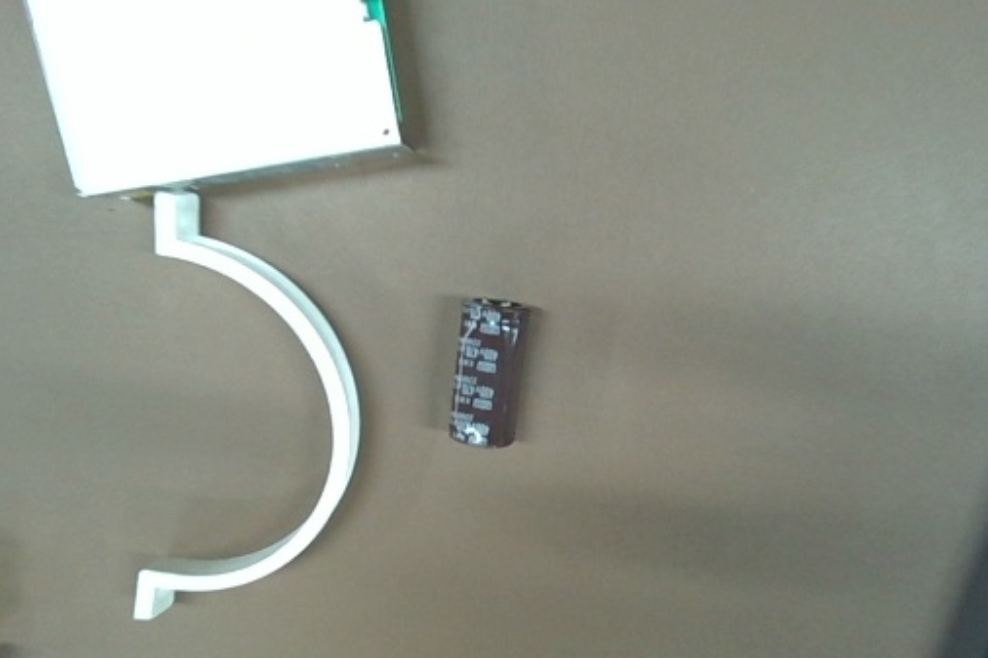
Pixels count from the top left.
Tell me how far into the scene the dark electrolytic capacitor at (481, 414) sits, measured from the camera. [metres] I'd say 0.324 m.
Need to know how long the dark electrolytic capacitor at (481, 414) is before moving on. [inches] About 2.5 in, I think.
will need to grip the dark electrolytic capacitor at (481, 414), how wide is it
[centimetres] It measures about 2.7 cm.
